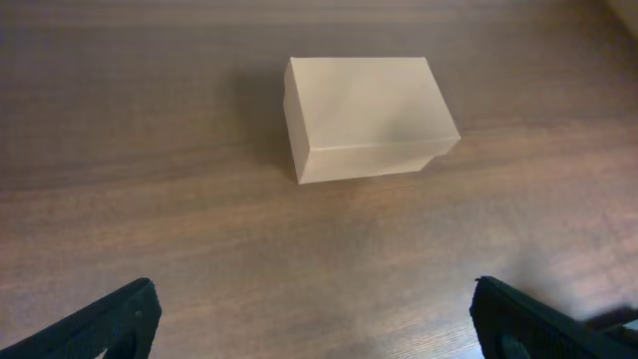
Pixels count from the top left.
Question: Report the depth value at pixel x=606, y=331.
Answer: Close to 17.3 inches.

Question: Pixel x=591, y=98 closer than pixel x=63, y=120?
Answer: No

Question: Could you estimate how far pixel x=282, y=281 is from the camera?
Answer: Somewhere near 15.4 inches.

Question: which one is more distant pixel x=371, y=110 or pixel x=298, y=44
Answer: Farther: pixel x=298, y=44

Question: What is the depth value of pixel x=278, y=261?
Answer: Pixel x=278, y=261 sits about 15.8 inches away.

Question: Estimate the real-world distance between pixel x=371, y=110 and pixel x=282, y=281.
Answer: approx 9.2 inches

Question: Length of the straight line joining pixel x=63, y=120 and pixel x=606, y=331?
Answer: I'd say 30.7 inches.

